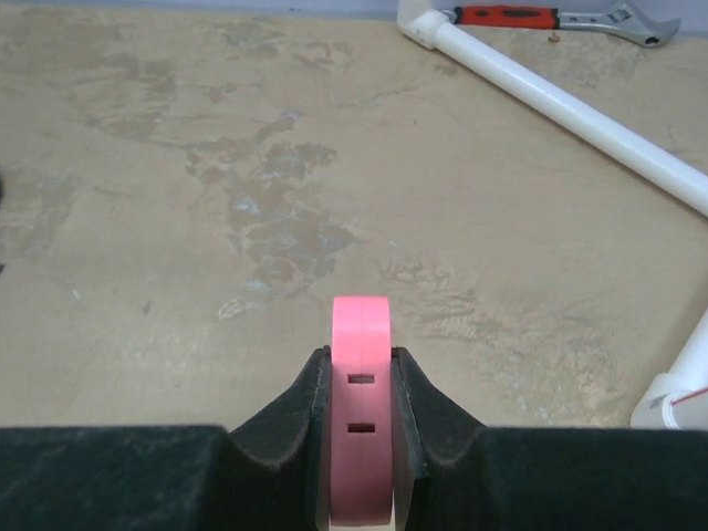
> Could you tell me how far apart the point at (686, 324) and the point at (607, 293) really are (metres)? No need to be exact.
0.06 m
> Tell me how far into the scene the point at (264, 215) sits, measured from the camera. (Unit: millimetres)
382 mm
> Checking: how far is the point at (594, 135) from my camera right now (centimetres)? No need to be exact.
40 cm
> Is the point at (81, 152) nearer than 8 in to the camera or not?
no
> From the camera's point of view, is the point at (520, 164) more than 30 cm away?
yes
